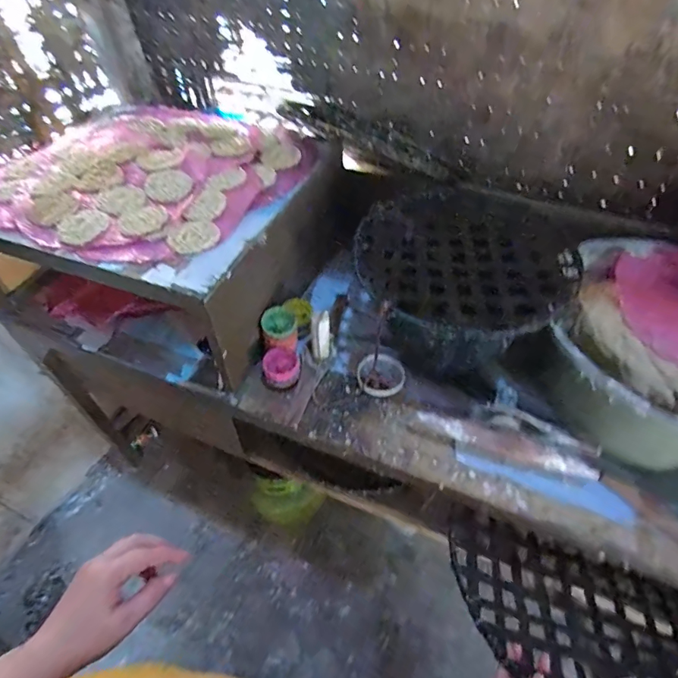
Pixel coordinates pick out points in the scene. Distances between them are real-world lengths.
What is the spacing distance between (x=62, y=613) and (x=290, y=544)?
1056mm

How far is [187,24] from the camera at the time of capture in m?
1.13

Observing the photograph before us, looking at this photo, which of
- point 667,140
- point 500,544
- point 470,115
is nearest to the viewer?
point 500,544

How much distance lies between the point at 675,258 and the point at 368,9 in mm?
769

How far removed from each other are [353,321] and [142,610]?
632 millimetres

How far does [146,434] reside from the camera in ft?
4.98

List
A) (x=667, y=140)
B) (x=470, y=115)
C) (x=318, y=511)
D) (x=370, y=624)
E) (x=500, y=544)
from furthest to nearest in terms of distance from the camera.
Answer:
(x=318, y=511) → (x=370, y=624) → (x=470, y=115) → (x=667, y=140) → (x=500, y=544)

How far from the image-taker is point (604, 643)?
62.3 cm

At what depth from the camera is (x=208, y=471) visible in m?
1.47

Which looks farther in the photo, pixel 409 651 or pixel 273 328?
pixel 409 651

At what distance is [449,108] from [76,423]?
1372mm

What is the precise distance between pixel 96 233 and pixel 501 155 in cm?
84.7

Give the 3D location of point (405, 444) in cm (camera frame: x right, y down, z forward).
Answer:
(11.0, 17.4, 71.9)

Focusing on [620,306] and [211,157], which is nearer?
[620,306]

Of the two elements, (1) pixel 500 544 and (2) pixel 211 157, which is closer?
(1) pixel 500 544

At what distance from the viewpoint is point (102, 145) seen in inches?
34.62

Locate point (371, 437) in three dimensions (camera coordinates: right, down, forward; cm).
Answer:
(5.4, 16.6, 72.8)

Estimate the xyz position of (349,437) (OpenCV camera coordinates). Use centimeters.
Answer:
(1.9, 16.6, 73.4)

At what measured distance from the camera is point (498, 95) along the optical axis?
893mm

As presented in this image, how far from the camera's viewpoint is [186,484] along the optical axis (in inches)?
57.82

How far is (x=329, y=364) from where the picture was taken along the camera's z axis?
2.678ft

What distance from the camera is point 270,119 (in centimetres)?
128.5

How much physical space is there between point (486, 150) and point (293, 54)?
0.52 metres
